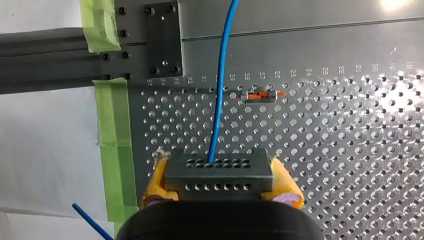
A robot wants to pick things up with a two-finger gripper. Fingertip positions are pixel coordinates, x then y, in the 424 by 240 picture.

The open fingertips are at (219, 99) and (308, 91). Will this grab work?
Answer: Yes

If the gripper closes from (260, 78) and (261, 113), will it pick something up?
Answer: Yes

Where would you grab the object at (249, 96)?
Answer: [[261, 78], [263, 113]]

